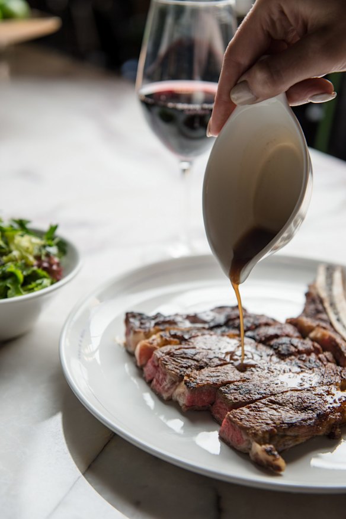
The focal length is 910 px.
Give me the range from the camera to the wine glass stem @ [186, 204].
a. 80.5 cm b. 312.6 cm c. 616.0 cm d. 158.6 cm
a
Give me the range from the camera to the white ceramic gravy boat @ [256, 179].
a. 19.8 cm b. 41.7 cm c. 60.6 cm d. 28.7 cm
c
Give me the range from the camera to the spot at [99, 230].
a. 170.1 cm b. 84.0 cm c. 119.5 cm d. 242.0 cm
b
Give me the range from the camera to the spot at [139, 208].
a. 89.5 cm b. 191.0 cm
a
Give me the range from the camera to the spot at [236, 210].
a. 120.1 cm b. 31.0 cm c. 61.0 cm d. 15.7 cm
c
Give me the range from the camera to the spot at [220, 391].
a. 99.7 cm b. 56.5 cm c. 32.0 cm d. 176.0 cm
b
